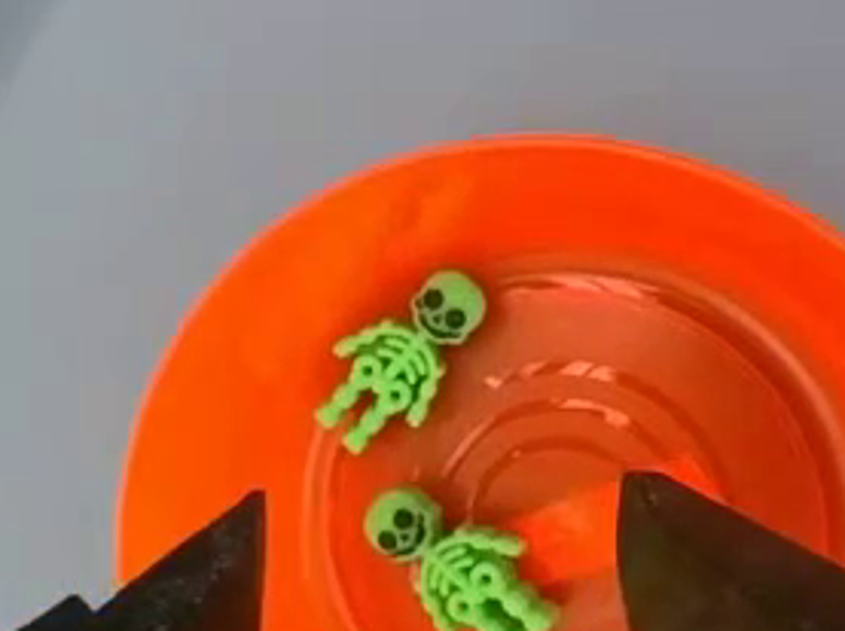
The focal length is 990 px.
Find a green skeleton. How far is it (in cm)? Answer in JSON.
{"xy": [395, 352], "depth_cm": 16.3}
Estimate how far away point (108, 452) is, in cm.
20.4
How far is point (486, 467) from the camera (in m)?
0.171
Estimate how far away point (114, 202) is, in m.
0.199
